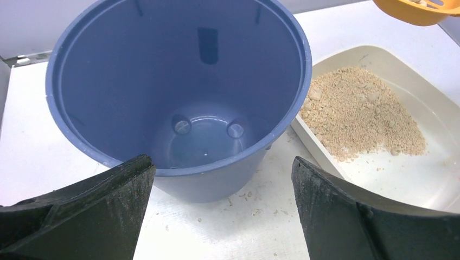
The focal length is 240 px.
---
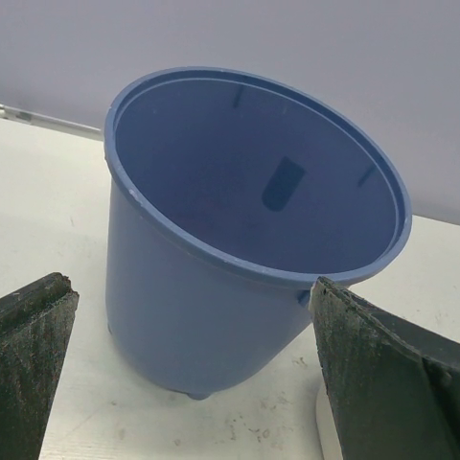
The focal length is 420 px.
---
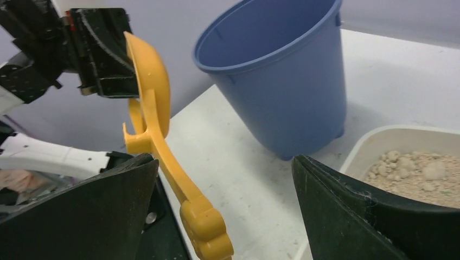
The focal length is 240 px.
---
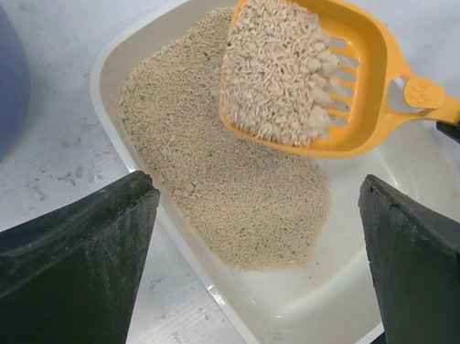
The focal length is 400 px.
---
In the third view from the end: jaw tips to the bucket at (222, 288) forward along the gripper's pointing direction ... 2.4 inches.
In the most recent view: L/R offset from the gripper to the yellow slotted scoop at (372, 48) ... Right 2.9 inches.
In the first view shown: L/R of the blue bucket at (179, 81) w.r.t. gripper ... Left.
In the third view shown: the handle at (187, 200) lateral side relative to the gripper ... Left.
